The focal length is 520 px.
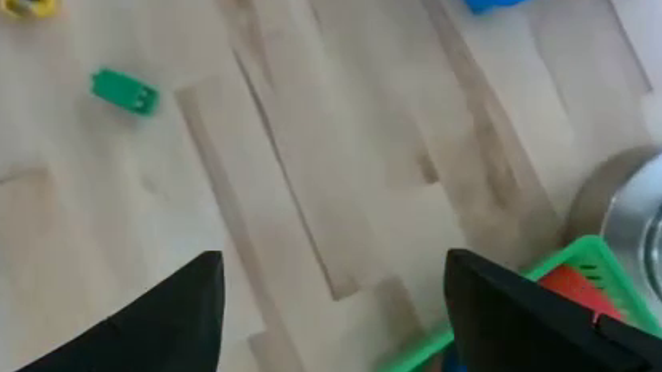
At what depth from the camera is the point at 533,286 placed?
0.088 m

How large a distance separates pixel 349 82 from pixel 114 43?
14.7 cm

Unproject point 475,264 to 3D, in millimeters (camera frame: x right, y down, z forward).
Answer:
(27, 14, 98)

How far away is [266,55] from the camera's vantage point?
0.321m

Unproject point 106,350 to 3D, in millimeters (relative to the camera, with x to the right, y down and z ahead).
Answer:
(-28, 21, 63)

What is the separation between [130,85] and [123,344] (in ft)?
0.862

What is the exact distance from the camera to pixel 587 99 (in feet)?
1.101

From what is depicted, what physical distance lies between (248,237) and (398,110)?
0.121 m

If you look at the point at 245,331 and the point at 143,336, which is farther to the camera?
the point at 245,331

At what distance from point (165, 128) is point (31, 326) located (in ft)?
0.479

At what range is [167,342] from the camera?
0.224 ft

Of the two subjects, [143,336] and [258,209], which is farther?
[258,209]

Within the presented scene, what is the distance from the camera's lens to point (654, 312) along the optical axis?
29.4 cm

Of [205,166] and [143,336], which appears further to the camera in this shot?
[205,166]

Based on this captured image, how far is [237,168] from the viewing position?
0.317 meters

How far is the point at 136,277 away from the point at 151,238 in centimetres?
2.5

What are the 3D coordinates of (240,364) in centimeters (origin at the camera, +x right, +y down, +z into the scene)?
(-5.5, 10.9, 31.2)

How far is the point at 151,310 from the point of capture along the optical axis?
0.246ft

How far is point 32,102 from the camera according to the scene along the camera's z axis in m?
0.309

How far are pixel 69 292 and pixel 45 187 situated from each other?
6.6cm

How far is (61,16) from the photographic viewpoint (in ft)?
1.025
